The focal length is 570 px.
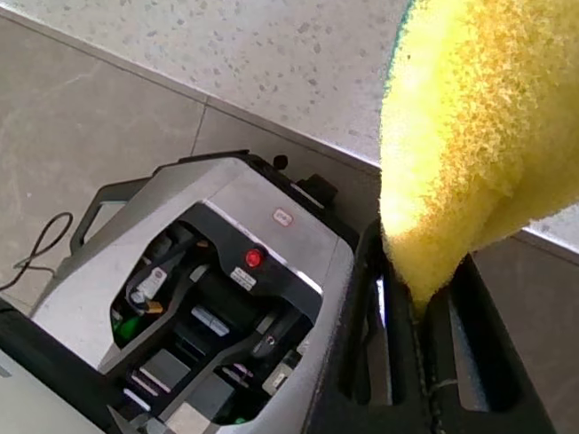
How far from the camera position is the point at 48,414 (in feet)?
1.192

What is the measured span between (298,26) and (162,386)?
821 mm

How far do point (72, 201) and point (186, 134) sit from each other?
14.59 inches

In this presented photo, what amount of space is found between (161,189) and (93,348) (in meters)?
0.379

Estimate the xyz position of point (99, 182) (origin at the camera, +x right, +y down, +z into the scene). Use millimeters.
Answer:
(-433, -77, 1392)

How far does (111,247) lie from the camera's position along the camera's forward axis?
1.109 metres

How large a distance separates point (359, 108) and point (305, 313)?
2.556 feet

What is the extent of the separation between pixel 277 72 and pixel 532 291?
1018 mm

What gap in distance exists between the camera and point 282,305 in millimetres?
1077

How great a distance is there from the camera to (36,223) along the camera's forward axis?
149.7 cm

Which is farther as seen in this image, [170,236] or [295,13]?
[170,236]

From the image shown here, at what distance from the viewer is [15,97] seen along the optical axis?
144.3 centimetres

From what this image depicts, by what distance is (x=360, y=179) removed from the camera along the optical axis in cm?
121.4

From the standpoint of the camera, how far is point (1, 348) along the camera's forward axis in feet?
1.361

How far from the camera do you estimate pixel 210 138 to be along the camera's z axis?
1.267m

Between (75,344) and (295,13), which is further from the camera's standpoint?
(75,344)

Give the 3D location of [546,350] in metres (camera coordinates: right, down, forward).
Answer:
(0.541, 0.280, 1.133)

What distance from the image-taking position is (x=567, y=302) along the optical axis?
1.106 metres

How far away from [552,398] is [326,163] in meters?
0.696

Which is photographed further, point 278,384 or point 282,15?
point 278,384

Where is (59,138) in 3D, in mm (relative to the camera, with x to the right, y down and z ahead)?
(-532, -181, 1420)
